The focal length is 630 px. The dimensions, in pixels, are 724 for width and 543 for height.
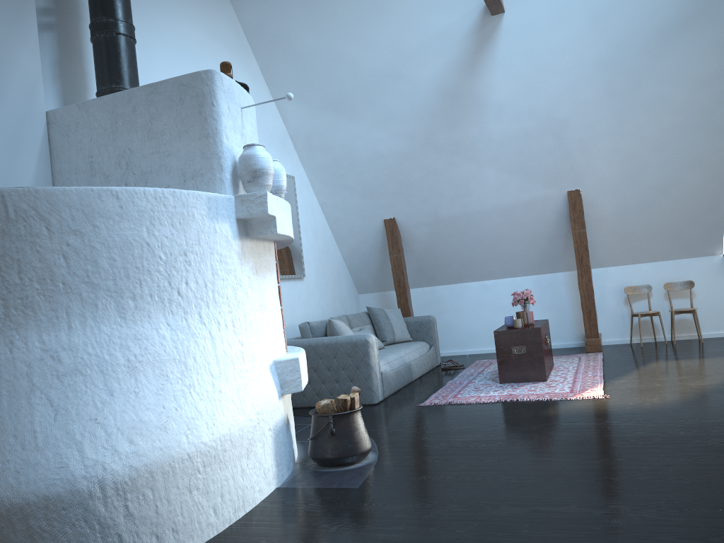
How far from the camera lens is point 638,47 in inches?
235

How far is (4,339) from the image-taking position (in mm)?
2558

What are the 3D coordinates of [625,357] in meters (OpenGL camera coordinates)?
(2.76, -0.90, -6.56)

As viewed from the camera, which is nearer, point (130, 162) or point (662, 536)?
point (662, 536)

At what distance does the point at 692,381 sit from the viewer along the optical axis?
4935 millimetres

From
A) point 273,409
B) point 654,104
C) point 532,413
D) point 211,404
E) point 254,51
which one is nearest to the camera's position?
point 211,404

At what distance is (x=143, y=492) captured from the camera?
2.45 meters

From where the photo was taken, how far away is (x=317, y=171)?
25.1ft

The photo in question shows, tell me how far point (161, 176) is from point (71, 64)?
1.46 metres

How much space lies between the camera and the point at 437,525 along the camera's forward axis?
8.47ft

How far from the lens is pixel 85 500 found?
229cm

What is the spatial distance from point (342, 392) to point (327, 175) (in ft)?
10.2

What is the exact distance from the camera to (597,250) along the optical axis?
24.9 ft

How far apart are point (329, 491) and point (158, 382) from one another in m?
1.06

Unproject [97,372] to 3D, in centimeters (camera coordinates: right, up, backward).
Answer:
(-110, -42, -261)

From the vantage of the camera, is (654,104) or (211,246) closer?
(211,246)

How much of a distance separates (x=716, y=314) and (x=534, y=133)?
3084 millimetres

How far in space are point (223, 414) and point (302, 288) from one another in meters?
4.35

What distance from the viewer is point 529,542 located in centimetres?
232

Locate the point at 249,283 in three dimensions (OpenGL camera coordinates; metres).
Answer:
(-0.63, -0.07, -3.50)

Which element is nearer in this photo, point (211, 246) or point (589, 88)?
point (211, 246)

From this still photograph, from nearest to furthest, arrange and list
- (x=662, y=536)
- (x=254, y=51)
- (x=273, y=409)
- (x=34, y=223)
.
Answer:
(x=662, y=536)
(x=34, y=223)
(x=273, y=409)
(x=254, y=51)

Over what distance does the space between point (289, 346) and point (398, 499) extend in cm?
178
